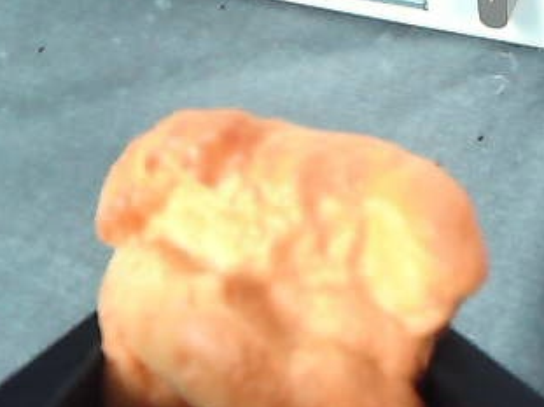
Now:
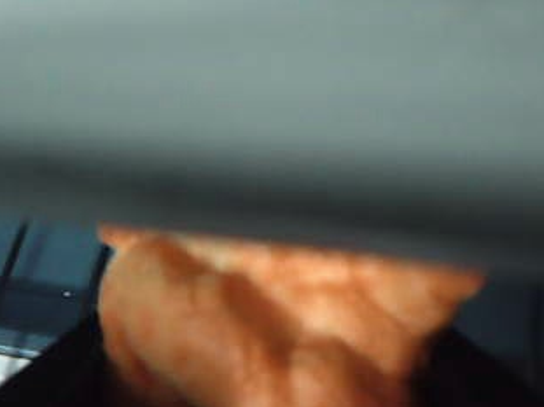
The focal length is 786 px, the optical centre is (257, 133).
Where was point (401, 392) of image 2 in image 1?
on the gripper
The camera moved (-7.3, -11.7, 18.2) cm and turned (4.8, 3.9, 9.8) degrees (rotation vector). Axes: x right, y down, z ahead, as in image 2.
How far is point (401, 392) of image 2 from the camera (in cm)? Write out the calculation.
In image 1: it moves with the camera, so can't triangulate
Depth ≈ 9.1 cm
